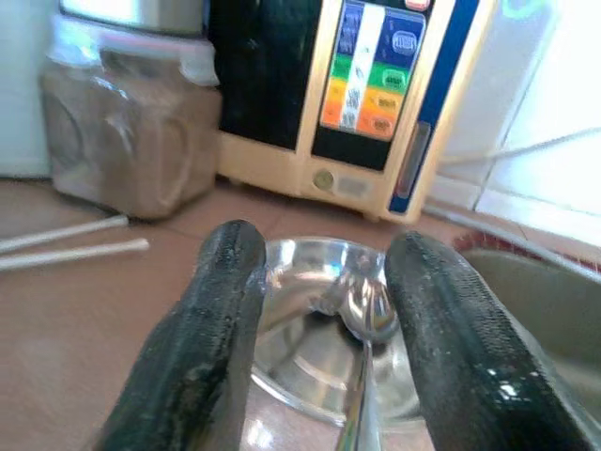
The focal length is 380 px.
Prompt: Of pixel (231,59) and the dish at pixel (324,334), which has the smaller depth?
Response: the dish at pixel (324,334)

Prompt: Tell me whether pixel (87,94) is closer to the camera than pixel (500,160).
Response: yes

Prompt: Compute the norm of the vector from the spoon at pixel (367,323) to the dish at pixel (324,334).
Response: about 3.0 cm

